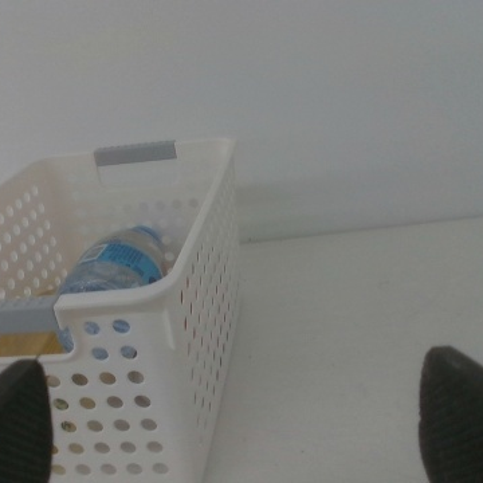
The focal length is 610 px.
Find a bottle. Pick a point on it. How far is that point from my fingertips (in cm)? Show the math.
Where the fingertips would meet: pixel (235, 399), depth ~ 11.9 cm
Bottle: pixel (122, 263), depth ~ 40.2 cm
Forward = object depth - fingertip depth = 40.2 - 11.9 = 28.3 cm
Right of the fingertips ~ -6.5 cm
Down from the fingertips ~ -1.7 cm
Straight-line distance = sqrt(forward**2 + right**2 + down**2) = sqrt(28.3**2 + (-6.5)**2 + (-1.7)**2) = 29.1 cm
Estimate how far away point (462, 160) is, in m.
0.618
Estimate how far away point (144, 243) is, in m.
0.446
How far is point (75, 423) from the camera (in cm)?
32.3
